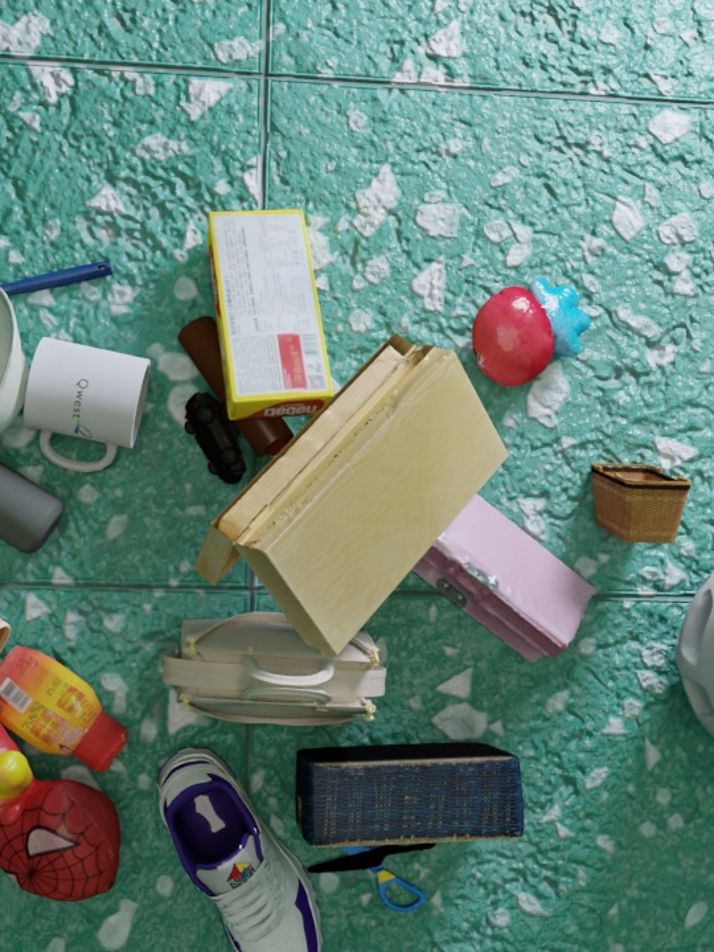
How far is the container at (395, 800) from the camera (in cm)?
108.3
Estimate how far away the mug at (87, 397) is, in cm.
111.3
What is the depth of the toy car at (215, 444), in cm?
113.8
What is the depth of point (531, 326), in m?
1.139
